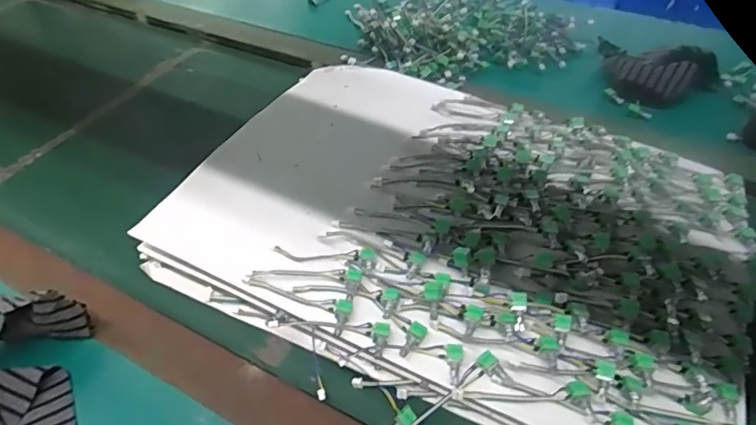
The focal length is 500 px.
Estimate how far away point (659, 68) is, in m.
0.620
